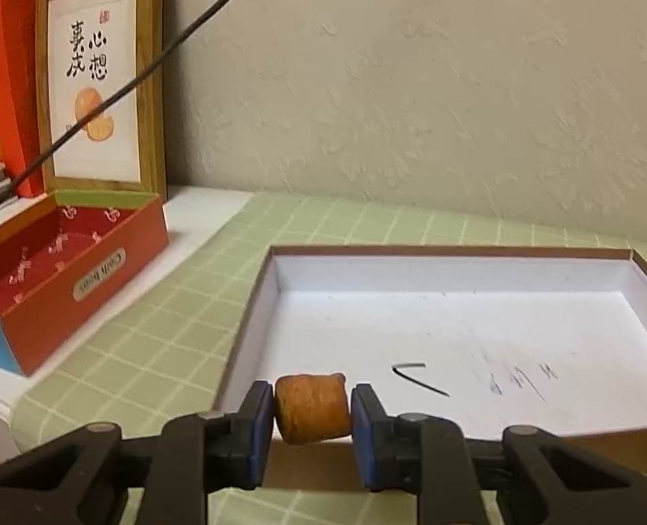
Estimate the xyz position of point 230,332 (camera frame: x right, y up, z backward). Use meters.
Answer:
(-0.073, -0.056, -0.393)

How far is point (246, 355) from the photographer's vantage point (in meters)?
0.328

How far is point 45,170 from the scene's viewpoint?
71.6 centimetres

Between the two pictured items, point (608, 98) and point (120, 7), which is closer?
point (608, 98)

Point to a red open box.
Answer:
(42, 277)

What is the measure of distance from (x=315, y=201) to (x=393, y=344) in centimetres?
27.3

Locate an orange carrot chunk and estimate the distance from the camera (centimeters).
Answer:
(311,407), 14.0 centimeters

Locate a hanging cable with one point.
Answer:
[218, 6]

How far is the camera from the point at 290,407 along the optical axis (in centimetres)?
14.0

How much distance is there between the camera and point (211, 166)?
69.6 cm

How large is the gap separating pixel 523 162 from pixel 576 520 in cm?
54.3

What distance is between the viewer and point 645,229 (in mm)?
515

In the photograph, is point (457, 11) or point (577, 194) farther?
point (577, 194)

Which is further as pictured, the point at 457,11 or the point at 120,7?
the point at 120,7

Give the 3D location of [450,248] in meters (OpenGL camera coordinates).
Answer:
(0.107, 0.012, -0.416)

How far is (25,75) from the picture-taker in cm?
65.7

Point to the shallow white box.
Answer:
[462,311]

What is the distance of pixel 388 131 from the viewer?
585mm

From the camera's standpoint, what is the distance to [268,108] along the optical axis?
2.051 feet

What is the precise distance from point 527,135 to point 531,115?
0.080 feet

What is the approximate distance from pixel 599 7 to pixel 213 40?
1.544 ft
